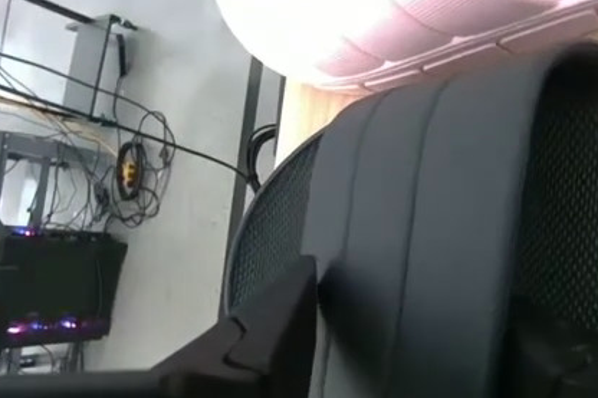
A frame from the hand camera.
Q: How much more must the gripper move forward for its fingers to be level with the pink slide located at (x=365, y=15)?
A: 1.6 inches
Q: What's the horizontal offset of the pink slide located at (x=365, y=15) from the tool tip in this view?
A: 0.1 inches left
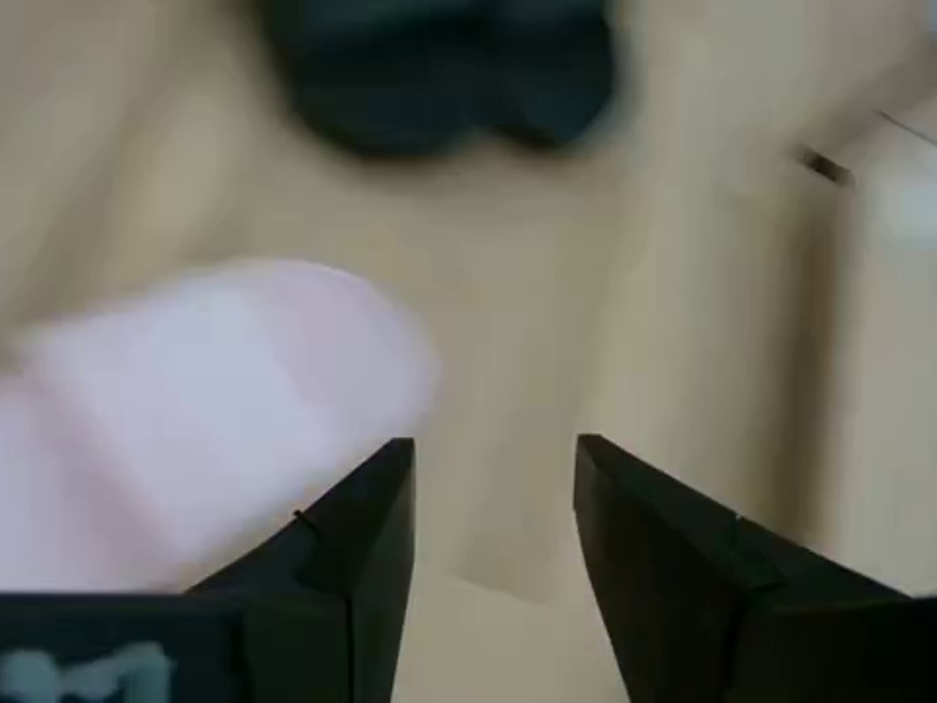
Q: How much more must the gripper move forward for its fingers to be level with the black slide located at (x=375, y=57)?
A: 9.2 inches
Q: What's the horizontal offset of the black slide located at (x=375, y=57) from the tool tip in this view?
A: 1.5 inches left
